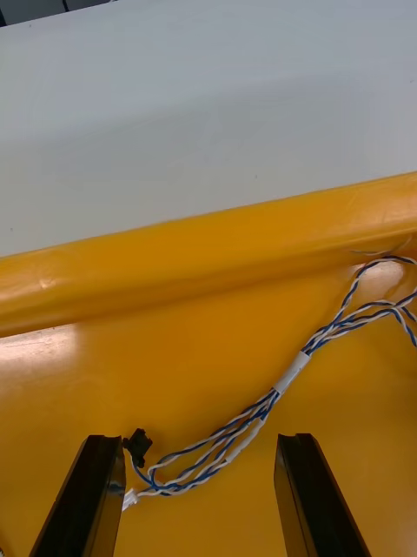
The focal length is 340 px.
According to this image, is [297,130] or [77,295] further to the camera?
[297,130]

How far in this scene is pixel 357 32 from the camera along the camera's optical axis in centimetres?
16.1

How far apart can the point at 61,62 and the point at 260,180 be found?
112 mm

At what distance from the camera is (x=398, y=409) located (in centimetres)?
14.8

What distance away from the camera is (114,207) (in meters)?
0.158

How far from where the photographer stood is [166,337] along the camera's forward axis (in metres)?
0.151

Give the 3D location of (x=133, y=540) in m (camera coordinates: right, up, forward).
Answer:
(-0.029, -0.113, 0.146)

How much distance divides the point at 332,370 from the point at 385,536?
0.072m

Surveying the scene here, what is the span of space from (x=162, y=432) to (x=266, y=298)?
0.241 ft

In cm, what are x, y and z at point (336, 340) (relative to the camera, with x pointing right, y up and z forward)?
(5.9, -2.7, 15.0)

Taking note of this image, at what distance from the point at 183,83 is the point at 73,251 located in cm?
11.5

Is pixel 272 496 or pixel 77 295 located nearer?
pixel 77 295

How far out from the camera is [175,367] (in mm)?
150

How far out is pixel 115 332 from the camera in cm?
15.2

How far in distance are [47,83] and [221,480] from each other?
199 millimetres

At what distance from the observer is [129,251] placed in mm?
89

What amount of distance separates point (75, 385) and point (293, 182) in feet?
0.439

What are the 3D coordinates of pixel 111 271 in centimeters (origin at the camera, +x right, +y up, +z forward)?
(-2.3, 0.2, 8.9)

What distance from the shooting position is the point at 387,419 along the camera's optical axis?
14.7cm

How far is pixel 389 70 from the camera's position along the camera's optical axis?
160 millimetres

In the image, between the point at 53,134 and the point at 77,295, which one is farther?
the point at 53,134
